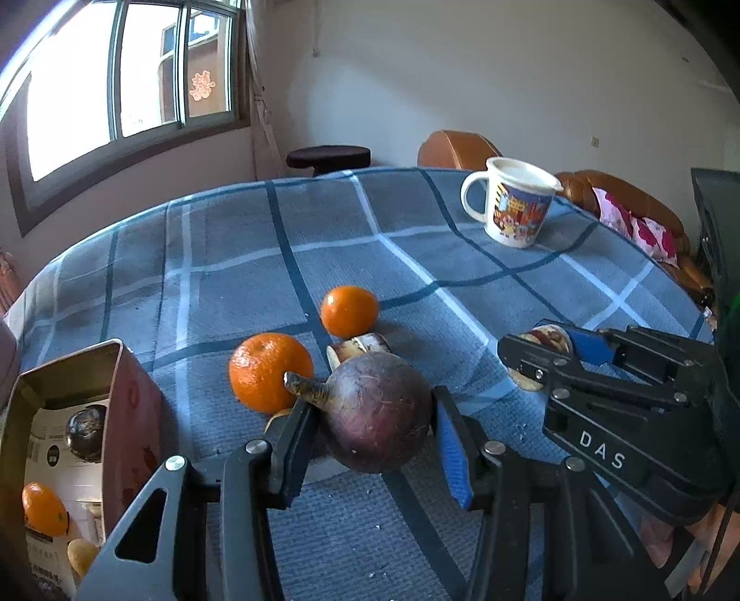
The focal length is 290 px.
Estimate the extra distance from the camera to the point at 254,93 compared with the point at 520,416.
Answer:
55.2 in
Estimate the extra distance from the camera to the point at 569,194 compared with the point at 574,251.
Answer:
56.8 in
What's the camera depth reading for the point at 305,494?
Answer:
4.6 in
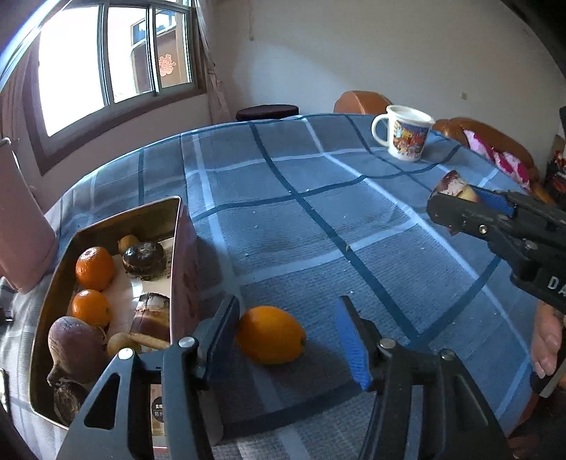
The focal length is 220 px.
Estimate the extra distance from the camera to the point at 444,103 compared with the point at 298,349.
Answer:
60.5 in
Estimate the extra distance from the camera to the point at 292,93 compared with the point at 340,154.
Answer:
65.6 in
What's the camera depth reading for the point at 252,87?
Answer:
78.8 in
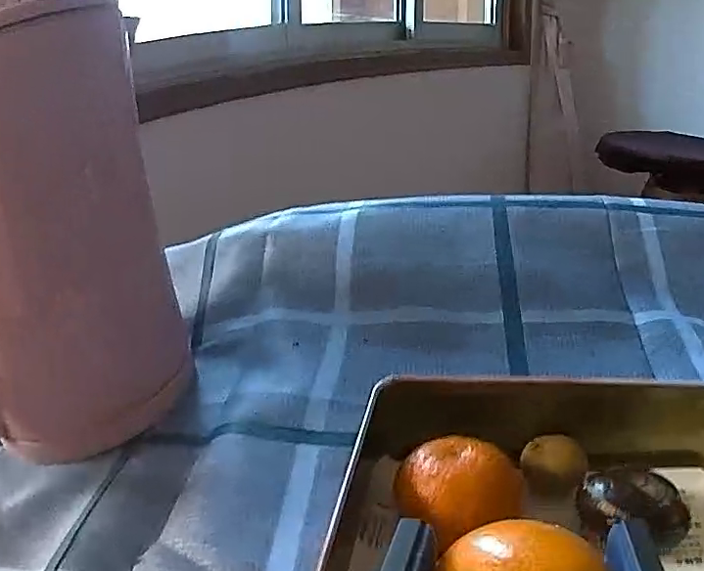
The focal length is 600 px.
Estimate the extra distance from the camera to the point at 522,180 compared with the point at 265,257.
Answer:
80.6 in
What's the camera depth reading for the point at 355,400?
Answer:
12.1 in
